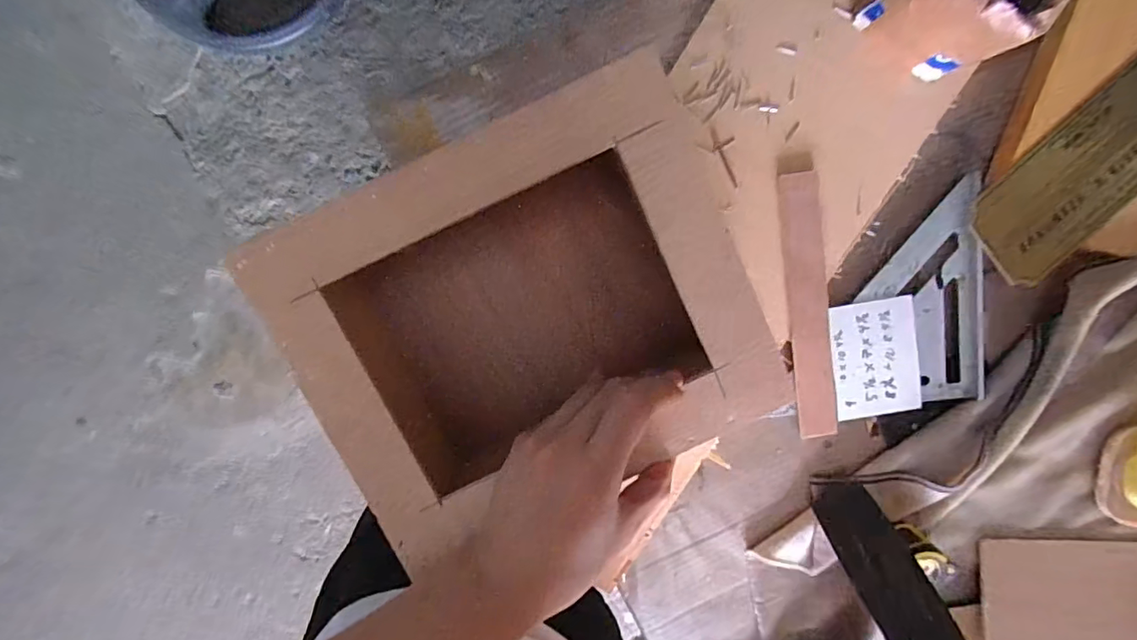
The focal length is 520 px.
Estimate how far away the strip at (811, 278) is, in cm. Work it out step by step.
Opposite edges: (795, 155), (818, 437)
Real size ≈ 22.9 cm
Size in the image = √((818 - 795)² + (437 - 155)²) = 283 px
Distance from the camera = focal length × real size / size in the image = 520 × 22.9 / 283 = 42.1 cm
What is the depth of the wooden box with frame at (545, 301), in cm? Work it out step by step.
Opposite edges: (320, 425), (726, 223)
Real size ≈ 30.5 cm
Size in the image = √((726 - 320)² + (425 - 223)²) = 453 px
Distance from the camera = focal length × real size / size in the image = 520 × 30.5 / 453 = 35.0 cm
